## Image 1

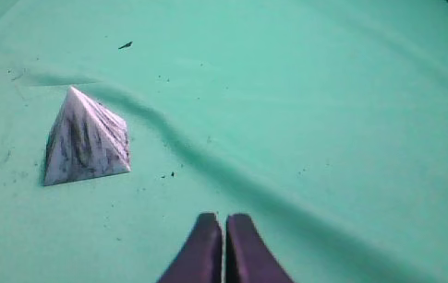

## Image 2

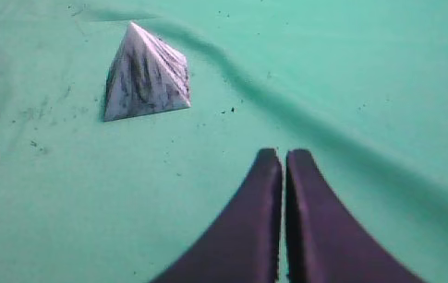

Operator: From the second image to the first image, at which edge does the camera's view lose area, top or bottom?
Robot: bottom
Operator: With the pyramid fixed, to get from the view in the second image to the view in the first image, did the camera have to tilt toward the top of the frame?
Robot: yes
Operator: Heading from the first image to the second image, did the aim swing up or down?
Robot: down
